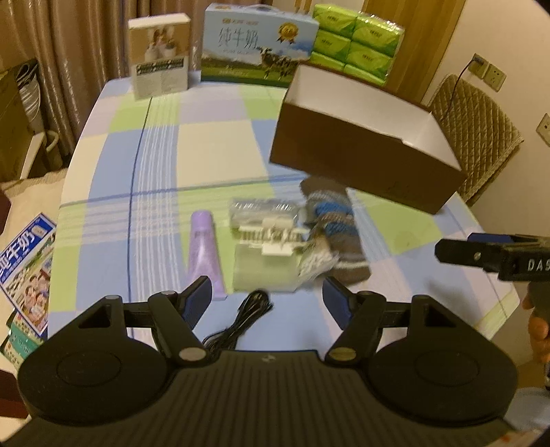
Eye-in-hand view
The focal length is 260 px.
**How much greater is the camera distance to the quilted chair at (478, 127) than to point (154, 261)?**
383 millimetres

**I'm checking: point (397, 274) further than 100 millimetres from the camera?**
yes

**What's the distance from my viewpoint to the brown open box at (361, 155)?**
368 millimetres

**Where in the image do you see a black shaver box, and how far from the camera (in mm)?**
This photo doesn't show any black shaver box.

